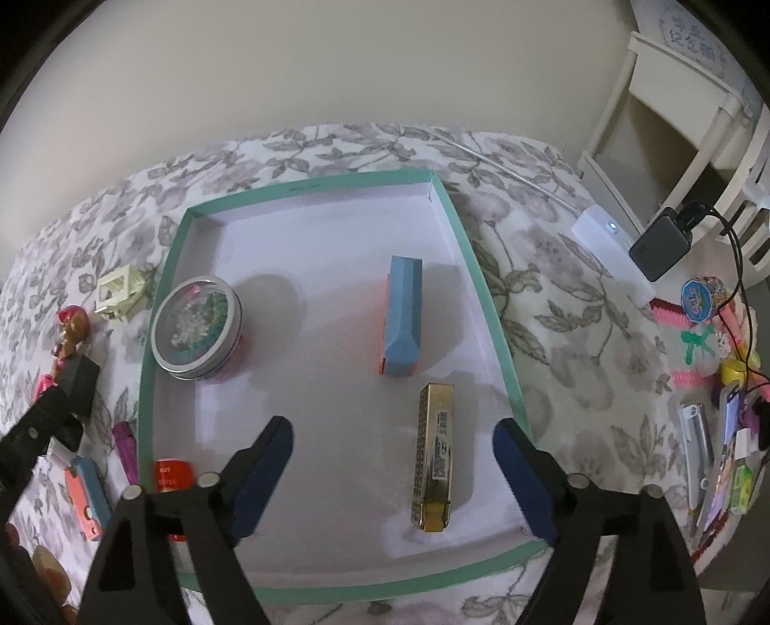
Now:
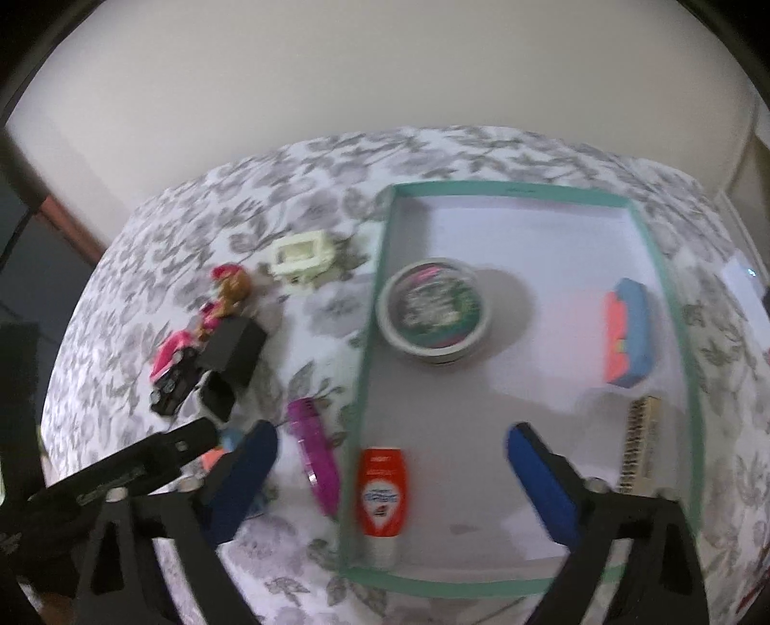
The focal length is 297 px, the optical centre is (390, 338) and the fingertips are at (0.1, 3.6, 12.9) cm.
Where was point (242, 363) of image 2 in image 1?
[80, 397]
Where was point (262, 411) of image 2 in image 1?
[100, 438]
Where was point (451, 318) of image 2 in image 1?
[203, 333]
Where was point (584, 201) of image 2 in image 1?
[378, 183]
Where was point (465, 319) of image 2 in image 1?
[213, 332]
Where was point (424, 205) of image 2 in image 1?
[218, 221]
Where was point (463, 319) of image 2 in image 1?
[211, 332]
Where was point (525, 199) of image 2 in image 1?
[312, 195]
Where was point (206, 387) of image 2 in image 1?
[57, 422]
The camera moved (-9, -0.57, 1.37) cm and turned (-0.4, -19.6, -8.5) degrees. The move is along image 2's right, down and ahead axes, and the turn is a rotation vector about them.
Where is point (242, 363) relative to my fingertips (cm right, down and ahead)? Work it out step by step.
In image 1: (80, 397)
Lens distortion: too large to triangulate
Estimated depth ≈ 20.8 cm
Right of the camera ≈ -11.4 cm
Down from the camera ≈ 1.9 cm
From the fingertips = (right, down, depth) − fingertips = (-11.4, 1.9, 20.8) − (0.1, 3.6, 12.9) = (-11.5, -1.7, 7.9) cm
If I closed now, would that point be between the fingertips? no
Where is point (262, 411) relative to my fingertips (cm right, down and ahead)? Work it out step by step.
In image 1: (100, 438)
Lens distortion: too large to triangulate
Estimated depth ≈ 20.5 cm
Right of the camera ≈ -9.7 cm
Down from the camera ≈ 5.5 cm
From the fingertips = (right, down, depth) − fingertips = (-9.7, 5.5, 20.5) − (0.1, 3.6, 12.9) = (-9.8, 1.9, 7.6) cm
If I closed now, would that point be between the fingertips? no
